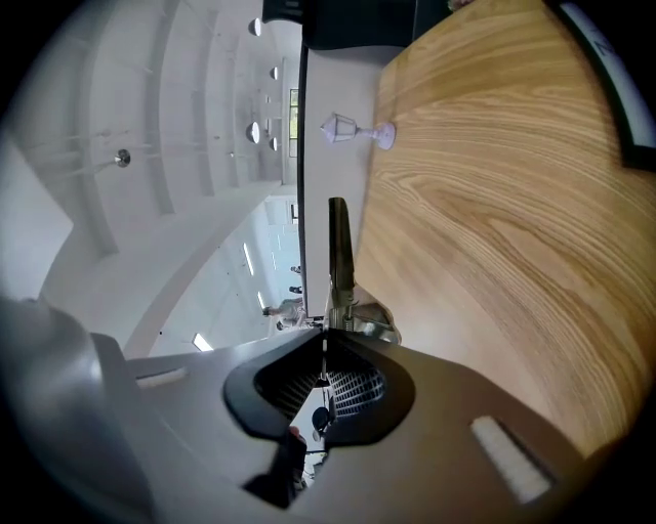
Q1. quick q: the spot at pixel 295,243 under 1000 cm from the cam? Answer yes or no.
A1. yes

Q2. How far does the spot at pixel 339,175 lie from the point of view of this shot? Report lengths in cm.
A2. The camera is 53.5 cm from the spot at pixel 339,175.

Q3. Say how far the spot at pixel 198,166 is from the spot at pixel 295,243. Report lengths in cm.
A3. Roughly 380.3 cm in a straight line.

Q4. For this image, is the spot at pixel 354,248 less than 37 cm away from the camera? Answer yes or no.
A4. no

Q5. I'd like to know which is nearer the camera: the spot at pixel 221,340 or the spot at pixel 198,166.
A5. the spot at pixel 198,166

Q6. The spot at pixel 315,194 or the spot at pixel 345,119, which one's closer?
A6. The spot at pixel 345,119 is the nearer one.

